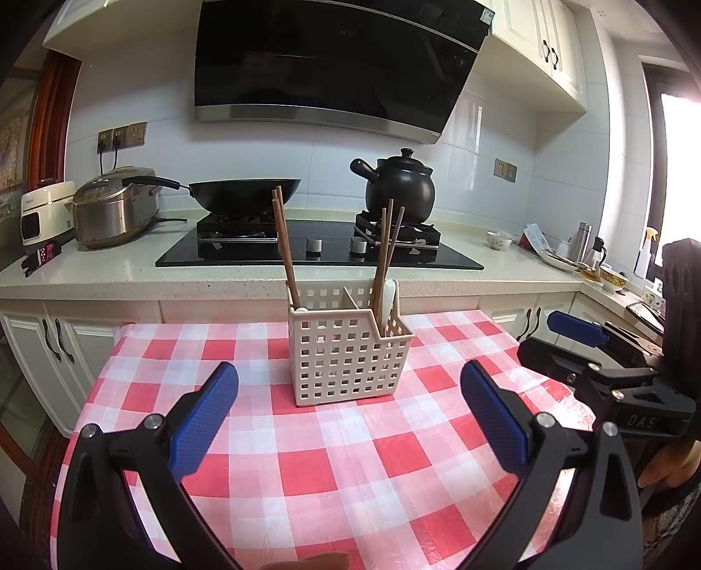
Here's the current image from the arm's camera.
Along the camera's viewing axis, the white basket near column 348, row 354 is 305 mm out.
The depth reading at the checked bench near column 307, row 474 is 236 mm.
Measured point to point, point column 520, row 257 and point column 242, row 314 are 1004 mm apart.
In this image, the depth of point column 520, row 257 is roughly 923 mm.
